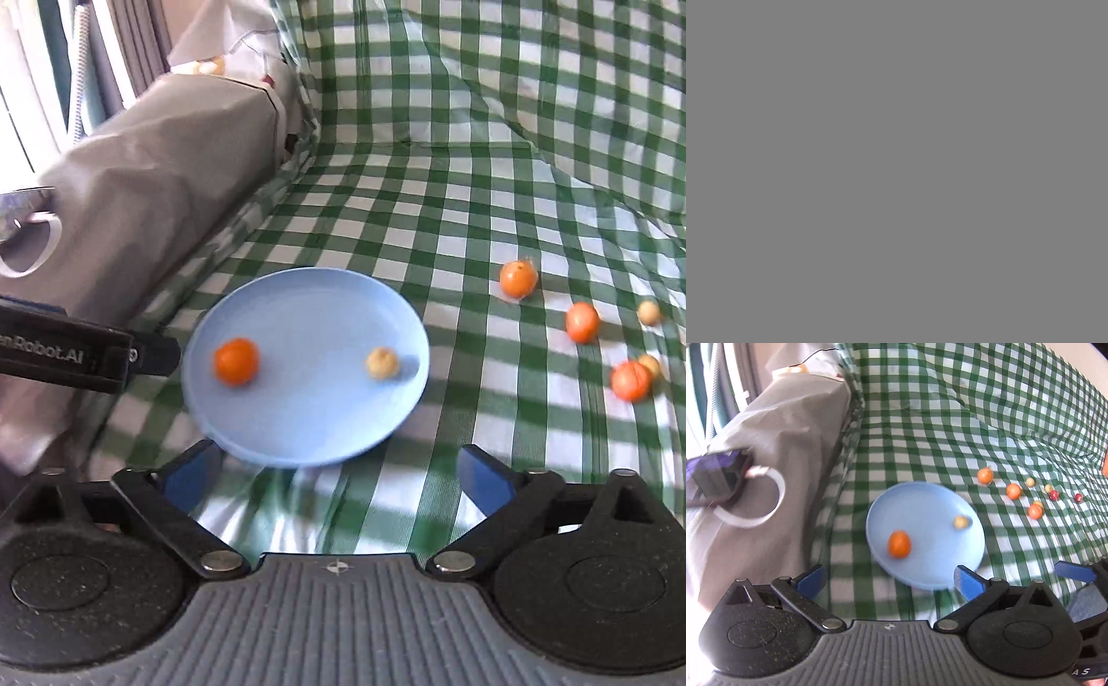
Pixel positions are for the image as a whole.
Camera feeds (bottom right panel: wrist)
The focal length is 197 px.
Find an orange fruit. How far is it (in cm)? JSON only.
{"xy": [899, 544], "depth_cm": 27.2}
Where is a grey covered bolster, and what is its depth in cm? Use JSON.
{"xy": [773, 454], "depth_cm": 19.7}
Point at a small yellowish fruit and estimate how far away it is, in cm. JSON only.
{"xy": [961, 522], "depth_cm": 31.4}
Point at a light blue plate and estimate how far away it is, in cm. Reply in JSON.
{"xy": [931, 559], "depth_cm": 29.0}
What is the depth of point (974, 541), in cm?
30.4
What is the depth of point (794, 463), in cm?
22.6
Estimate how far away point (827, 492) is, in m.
0.320
